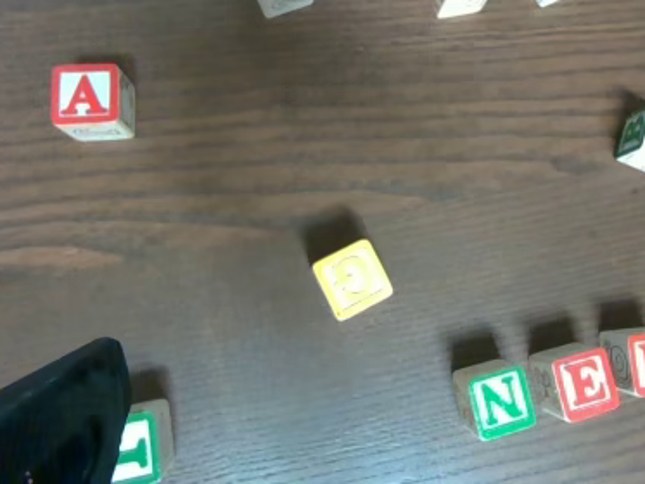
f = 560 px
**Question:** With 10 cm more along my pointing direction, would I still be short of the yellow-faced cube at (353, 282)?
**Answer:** Yes

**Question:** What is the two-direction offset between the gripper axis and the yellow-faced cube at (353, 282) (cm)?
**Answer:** 1.9 left; 9.3 down

